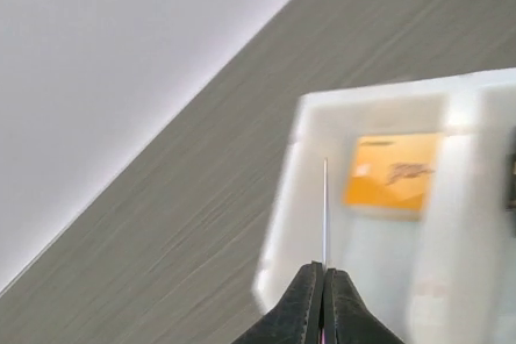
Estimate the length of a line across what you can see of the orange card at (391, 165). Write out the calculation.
Actual span ≈ 5.3 cm
Edge pixels: (385, 208), (396, 135)
Span in the image = √((396 − 385)² + (208 − 135)²) = 74 px
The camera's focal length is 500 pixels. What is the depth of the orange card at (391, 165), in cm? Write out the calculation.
Distance = focal length × actual span ÷ span in the image = 500 × 5.3 ÷ 74 = 35.8 cm
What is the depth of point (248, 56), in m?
0.53
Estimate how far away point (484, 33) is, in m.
0.38
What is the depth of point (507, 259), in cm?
31.1
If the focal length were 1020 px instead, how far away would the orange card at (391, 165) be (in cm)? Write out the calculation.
Distance = focal length × actual span ÷ span in the image = 1020 × 5.3 ÷ 74 = 73.1 cm
